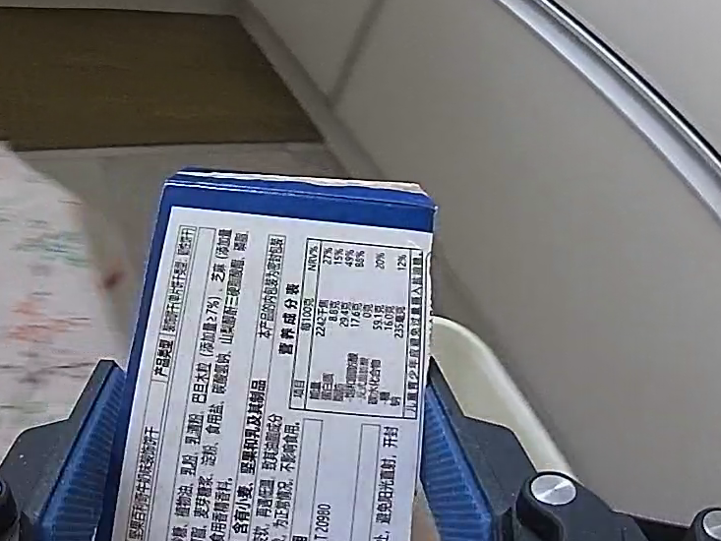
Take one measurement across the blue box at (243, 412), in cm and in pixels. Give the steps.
True size ≈ 5.2 cm
Opposite edges: (124, 402), (419, 428)
Size in the image = √((419 - 124)² + (428 - 402)²) = 296 px
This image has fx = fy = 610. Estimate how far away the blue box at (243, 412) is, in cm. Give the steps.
Distance = focal length · true size / size in the image = 610 · 5.2 / 296 = 10.7 cm
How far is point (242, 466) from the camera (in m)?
0.098
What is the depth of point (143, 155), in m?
0.807
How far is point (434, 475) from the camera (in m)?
0.095
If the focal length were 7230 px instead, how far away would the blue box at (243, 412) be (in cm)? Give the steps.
Distance = focal length · true size / size in the image = 7230 · 5.2 / 296 = 127.0 cm
